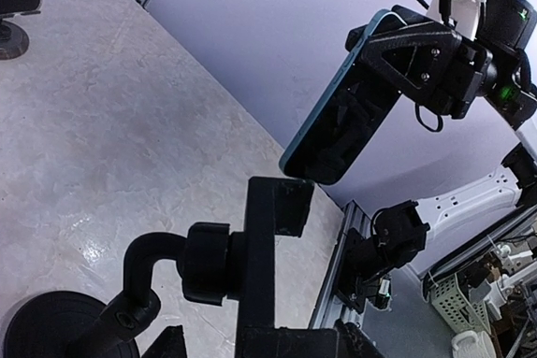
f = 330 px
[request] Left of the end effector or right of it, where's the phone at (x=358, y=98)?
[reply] right
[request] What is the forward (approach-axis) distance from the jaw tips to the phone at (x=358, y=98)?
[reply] ~0.167 metres
